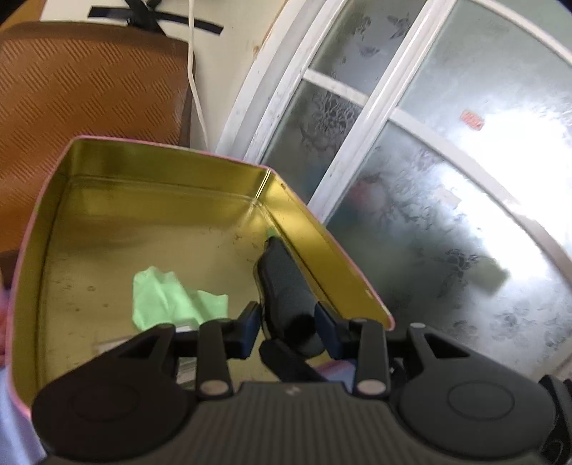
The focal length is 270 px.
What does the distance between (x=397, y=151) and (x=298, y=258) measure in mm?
211

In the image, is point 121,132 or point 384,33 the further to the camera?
point 384,33

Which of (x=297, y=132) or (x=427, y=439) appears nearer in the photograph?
(x=427, y=439)

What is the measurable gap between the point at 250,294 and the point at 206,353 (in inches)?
8.16

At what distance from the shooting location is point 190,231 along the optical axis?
0.305 metres

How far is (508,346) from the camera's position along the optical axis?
0.299 meters

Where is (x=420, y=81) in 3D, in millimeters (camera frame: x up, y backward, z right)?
(240, -301, 186)

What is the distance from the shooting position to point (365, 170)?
1.273 ft

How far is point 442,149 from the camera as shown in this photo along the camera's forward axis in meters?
0.310

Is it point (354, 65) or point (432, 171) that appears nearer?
point (432, 171)

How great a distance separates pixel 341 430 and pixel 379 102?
39.3cm

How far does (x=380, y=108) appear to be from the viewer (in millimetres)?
332

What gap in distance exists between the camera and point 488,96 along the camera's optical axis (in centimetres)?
24.9

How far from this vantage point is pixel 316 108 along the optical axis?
17.32 inches

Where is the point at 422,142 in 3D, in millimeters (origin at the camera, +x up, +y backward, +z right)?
(148, -325, 184)

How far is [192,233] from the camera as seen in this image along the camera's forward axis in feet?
1.006

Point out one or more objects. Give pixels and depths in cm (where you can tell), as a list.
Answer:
- pink tin [107,232]: 23.6 cm
- crumpled green cloth [168,297]: 20.4 cm
- white cable [200,112]

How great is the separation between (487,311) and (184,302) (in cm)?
40.3
